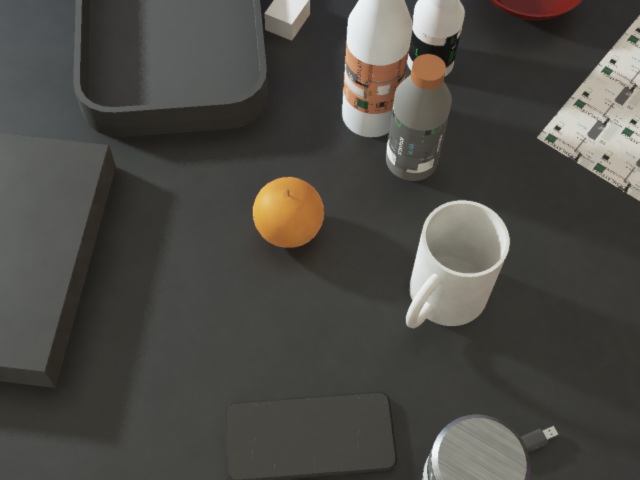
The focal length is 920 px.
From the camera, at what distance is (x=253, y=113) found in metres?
0.950

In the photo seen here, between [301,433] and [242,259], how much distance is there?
183 mm

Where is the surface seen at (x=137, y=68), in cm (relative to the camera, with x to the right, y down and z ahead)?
(-19.7, -18.5, 98.8)

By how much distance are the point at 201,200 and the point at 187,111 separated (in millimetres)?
92

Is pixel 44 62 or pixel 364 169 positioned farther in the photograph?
pixel 44 62

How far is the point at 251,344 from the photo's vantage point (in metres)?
0.839

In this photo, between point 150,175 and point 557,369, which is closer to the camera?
point 557,369

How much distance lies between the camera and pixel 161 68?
0.989 m

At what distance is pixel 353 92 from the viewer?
903 mm

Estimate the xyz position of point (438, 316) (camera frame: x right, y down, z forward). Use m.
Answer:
(0.109, 0.070, 0.840)

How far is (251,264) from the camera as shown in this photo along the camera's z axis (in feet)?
2.885

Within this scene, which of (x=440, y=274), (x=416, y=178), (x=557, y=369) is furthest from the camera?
(x=416, y=178)

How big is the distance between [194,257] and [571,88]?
44.5cm

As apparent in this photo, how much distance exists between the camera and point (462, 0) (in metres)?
1.048

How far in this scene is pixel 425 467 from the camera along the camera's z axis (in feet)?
2.368

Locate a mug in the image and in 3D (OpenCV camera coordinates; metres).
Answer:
(460, 250), at (0.133, 0.010, 0.869)

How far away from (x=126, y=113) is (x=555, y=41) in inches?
18.81

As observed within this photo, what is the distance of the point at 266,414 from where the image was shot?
79.9cm
